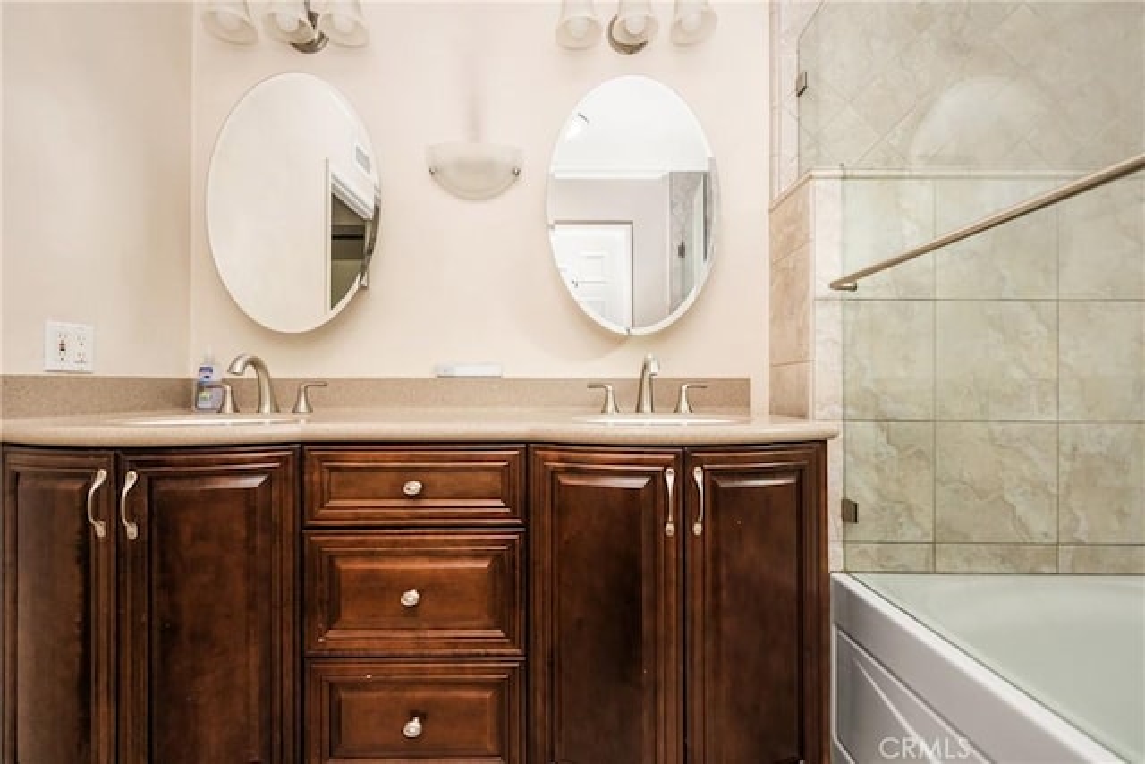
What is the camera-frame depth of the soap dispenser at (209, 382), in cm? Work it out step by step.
Edge pixels: (209, 352), (206, 412)
True span parallel to the image plane ≈ 16.5 cm
Span in the image = √((209 − 206)² + (412 − 352)²) = 60 px
Focal length ≈ 600 px
Depth = focal length × true span / span in the image = 600 × 16.5 / 60 = 165.0 cm
